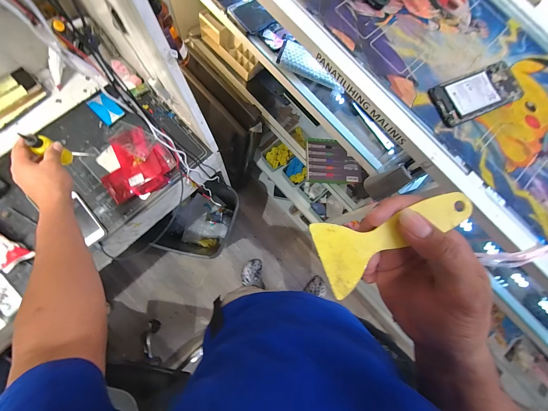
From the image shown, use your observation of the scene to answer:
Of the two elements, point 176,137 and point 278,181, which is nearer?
point 176,137

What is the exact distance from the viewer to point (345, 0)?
0.385 meters

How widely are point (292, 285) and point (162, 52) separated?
3.983 feet

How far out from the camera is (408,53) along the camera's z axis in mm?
382

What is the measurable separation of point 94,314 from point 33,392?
10.7cm

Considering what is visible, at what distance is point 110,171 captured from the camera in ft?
1.940

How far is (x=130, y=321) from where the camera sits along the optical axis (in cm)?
121.5

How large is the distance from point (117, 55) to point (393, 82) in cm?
68.9

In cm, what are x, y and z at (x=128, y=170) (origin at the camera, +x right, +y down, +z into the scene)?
(-36.4, -8.8, 58.1)

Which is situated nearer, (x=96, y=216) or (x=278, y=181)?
(x=96, y=216)

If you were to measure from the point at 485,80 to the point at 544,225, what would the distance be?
0.242 m

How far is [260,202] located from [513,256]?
3.648 ft

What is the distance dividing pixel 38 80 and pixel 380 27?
2.621 ft

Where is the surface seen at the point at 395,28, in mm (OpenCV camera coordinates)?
(203, -295, 388)

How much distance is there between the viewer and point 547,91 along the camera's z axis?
39.1cm

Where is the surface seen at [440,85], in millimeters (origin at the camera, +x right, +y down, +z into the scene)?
(266, -192, 371)

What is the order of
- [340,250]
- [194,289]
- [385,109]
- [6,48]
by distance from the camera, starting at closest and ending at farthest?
[340,250]
[385,109]
[6,48]
[194,289]

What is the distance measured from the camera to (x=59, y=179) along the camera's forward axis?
1.351 feet

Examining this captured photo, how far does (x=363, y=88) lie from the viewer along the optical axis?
37.1 centimetres

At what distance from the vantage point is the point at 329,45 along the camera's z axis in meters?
0.372

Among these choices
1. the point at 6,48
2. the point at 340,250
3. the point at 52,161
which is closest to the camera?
the point at 340,250

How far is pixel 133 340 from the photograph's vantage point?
1196 mm

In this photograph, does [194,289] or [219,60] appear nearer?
[219,60]
